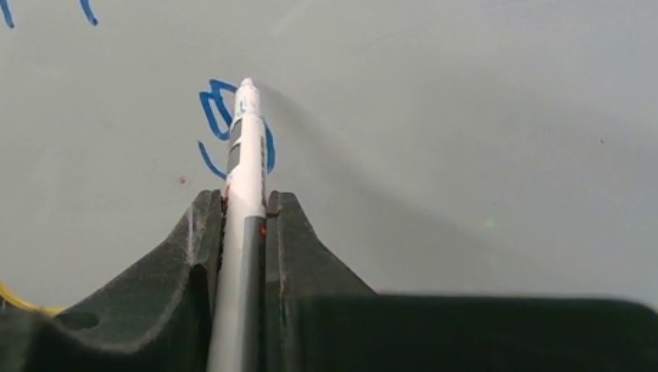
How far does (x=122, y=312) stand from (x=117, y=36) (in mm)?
159

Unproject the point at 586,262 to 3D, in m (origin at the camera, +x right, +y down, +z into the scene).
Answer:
(0.092, 0.027, 0.235)

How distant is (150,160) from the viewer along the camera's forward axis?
0.797ft

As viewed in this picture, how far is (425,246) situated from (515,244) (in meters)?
0.032

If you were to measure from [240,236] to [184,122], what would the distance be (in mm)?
123

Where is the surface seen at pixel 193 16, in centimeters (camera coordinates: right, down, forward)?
(-4.6, -5.7, 20.2)

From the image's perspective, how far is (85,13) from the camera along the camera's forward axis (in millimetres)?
208

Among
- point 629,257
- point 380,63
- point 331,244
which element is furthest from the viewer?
point 331,244

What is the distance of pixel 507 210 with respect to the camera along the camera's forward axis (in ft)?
0.743

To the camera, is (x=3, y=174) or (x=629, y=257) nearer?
(x=629, y=257)

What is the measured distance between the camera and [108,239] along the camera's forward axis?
0.276 m

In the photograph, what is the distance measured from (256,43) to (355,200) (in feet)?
0.233

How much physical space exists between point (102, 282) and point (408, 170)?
0.537 feet

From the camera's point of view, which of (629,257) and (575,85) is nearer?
(575,85)

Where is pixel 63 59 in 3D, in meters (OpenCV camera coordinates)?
(-0.099, -0.047, 0.221)

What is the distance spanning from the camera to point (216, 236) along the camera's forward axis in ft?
0.366

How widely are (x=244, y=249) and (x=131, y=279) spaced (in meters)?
0.025

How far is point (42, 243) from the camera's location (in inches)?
11.25

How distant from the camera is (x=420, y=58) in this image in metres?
0.196

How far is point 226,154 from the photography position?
0.236 metres

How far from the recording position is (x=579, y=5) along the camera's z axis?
0.178 meters

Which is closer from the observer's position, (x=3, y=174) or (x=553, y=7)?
(x=553, y=7)

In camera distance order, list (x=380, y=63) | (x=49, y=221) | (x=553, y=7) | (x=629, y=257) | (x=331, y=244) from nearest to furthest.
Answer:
1. (x=553, y=7)
2. (x=380, y=63)
3. (x=629, y=257)
4. (x=331, y=244)
5. (x=49, y=221)
